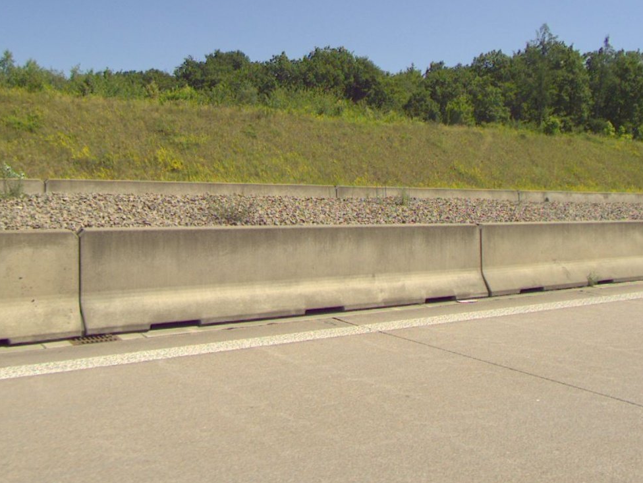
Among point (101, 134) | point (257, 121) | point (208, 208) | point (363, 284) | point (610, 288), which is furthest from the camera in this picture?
point (257, 121)

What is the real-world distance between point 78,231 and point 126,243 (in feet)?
1.71

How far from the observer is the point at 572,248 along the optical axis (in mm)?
11628

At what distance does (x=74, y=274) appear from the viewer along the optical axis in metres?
6.29

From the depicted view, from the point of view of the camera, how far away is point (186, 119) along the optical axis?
125 ft

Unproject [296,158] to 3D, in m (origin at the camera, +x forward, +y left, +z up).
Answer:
(39.58, 1.61, 4.85)

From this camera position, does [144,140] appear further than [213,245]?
Yes

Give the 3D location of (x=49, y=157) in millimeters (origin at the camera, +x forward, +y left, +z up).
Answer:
(29784, 13152, 3849)

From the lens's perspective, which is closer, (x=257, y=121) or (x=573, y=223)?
(x=573, y=223)

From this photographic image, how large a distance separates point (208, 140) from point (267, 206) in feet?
91.7

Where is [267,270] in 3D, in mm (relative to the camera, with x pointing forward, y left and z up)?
(7728, 655, -322)

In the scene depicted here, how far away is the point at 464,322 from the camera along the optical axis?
24.8ft

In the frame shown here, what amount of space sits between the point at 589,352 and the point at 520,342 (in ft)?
1.93

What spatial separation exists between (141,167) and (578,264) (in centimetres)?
2486

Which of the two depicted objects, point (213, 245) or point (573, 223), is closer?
point (213, 245)

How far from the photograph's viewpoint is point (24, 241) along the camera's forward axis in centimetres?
596

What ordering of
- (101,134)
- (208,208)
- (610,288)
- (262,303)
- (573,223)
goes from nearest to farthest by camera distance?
(262,303), (208,208), (610,288), (573,223), (101,134)

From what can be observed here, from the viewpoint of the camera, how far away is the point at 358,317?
7.65 meters

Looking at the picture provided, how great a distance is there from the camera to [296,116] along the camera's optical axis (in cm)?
4479

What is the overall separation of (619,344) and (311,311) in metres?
3.17

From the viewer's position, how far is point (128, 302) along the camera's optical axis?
6.60 metres

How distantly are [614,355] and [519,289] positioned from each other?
12.7 ft

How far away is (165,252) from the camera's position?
692 cm
